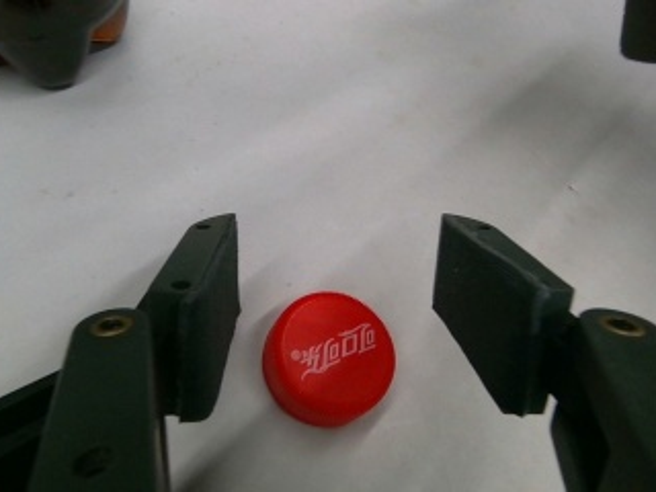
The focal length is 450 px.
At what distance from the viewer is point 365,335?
0.362 ft

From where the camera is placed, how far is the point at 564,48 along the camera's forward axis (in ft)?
0.746

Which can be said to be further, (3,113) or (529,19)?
(529,19)

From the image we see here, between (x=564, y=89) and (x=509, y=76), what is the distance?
0.098 feet

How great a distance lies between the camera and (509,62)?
0.676ft

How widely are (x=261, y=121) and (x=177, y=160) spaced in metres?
0.032

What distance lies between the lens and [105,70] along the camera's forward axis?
13.7 centimetres

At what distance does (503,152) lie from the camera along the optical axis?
0.175 metres

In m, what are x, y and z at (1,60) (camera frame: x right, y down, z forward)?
(-0.097, -0.055, 0.126)

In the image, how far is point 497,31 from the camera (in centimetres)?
21.6

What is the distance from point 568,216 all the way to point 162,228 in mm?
144

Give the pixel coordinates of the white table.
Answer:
[386, 132]

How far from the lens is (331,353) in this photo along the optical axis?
105 millimetres

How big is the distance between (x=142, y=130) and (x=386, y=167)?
0.079 meters

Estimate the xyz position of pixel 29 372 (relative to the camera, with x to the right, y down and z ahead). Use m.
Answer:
(-0.065, 0.028, 0.094)

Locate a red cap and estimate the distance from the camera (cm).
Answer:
[331, 357], 10.5 cm

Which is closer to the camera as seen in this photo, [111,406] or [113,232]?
[111,406]

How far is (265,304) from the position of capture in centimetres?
11.7

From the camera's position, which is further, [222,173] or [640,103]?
[640,103]
